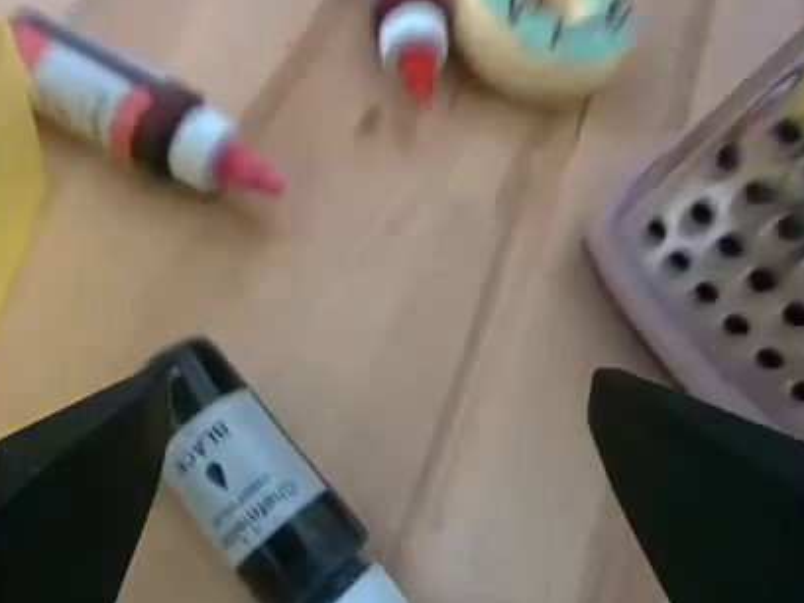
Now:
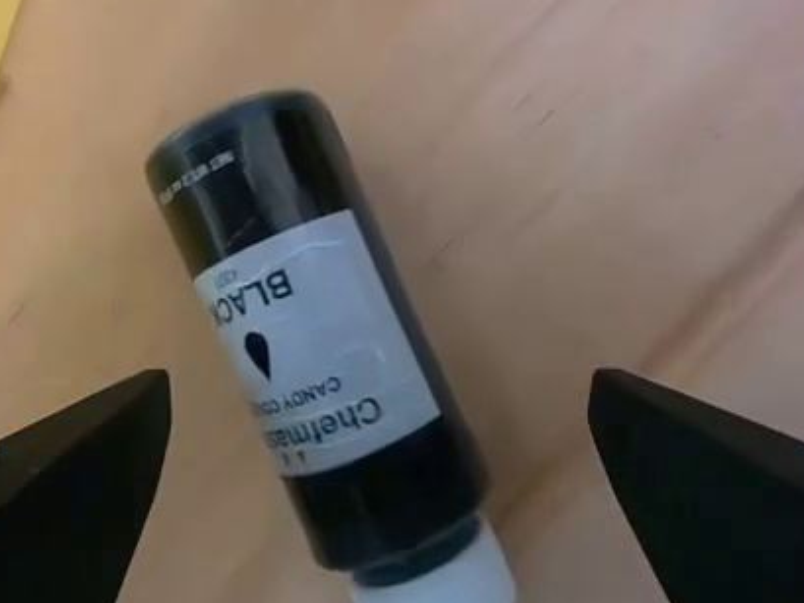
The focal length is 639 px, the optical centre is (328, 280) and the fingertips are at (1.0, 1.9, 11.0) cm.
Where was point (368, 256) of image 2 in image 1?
[263, 408]
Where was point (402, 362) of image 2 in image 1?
[298, 463]
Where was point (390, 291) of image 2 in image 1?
[280, 429]
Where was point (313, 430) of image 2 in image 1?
[260, 509]
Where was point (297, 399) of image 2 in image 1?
[247, 492]
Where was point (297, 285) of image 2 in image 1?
[230, 427]
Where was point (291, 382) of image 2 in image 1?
[241, 483]
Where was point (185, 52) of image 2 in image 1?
[106, 345]
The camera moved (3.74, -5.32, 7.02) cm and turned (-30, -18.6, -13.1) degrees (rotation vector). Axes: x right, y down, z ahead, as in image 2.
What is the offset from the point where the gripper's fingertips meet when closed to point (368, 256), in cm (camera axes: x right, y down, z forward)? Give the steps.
In image 1: (263, 408)
Lens distortion: small
Corrected for the turn = (263, 408) rotated by (30, 18.6, 13.1) degrees = (490, 69)
Shift in y = 69 - 256 = -187 px
Pixels from centre = 69 - 280 = -211 px
Depth = (focal length * move down - pixels from centre * move ahead) / shift = (639 * (-5.32) - (-211) * 7.02) / (-187) = (-3399.48 - (-1481.22)) / (-187) = -1918.26 / (-187) = 10.3 cm
Right of the camera = (x - centre x) * depth / focal length = (368 - 328) * 10.3 / 639 = 0.6 cm
Down from the camera = (y - centre y) * depth / focal length = (256 - 280) * 10.3 / 639 = -0.4 cm
Offset = (right, down, depth) - fingertips = (0.6, -0.4, 10.3) - (1.0, 1.9, 11.0) = (-0.4, -2.3, -0.7) cm
Between the fingers? no
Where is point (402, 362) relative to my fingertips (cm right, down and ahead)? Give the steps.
In image 1: (298, 463)
Lens distortion: small
Corrected for the turn = (298, 463) rotated by (30, 18.6, 13.1) degrees = (510, 134)
Shift in y = 134 - 362 = -228 px
Pixels from centre = 134 - 280 = -146 px
Depth = (focal length * move down - pixels from centre * move ahead) / shift = (639 * (-5.32) - (-146) * 7.02) / (-228) = (-3399.48 - (-1024.92)) / (-228) = -2374.56 / (-228) = 10.4 cm
Right of the camera = (x - centre x) * depth / focal length = (402 - 328) * 10.4 / 639 = 1.2 cm
Down from the camera = (y - centre y) * depth / focal length = (362 - 280) * 10.4 / 639 = 1.3 cm
Offset = (right, down, depth) - fingertips = (1.2, 1.3, 10.4) - (1.0, 1.9, 11.0) = (0.2, -0.6, -0.6) cm
Between the fingers? yes
